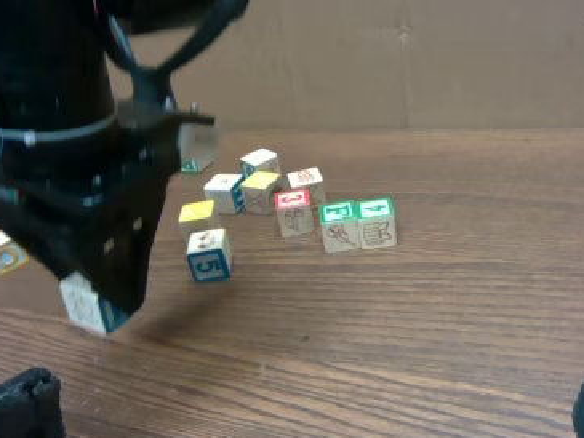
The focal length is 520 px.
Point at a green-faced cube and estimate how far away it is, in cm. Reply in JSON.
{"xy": [376, 216], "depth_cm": 41.9}
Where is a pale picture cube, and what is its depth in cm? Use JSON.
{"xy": [210, 251], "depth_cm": 41.6}
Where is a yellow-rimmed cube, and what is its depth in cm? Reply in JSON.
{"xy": [199, 219], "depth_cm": 45.8}
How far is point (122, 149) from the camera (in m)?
0.268
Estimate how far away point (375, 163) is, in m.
0.571
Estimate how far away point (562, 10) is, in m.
0.521
